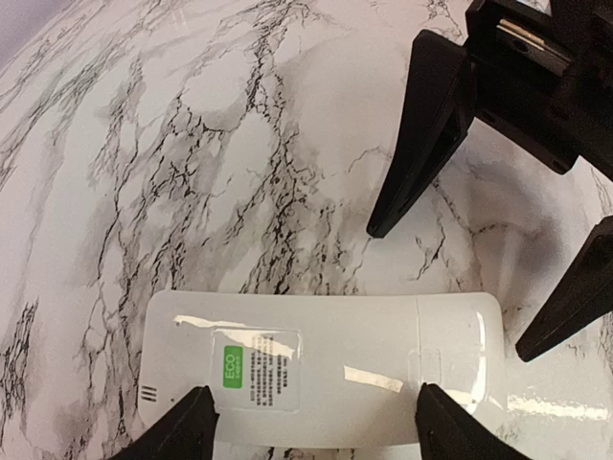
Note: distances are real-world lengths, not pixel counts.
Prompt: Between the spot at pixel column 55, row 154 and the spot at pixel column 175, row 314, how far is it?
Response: 16.4cm.

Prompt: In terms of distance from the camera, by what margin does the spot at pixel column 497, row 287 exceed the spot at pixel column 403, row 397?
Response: 3.1cm.

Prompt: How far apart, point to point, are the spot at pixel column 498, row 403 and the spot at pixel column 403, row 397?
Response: 3.8cm.

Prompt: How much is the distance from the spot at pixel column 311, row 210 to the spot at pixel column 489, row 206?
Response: 8.9cm.

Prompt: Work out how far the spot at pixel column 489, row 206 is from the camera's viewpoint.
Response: 14.5cm.

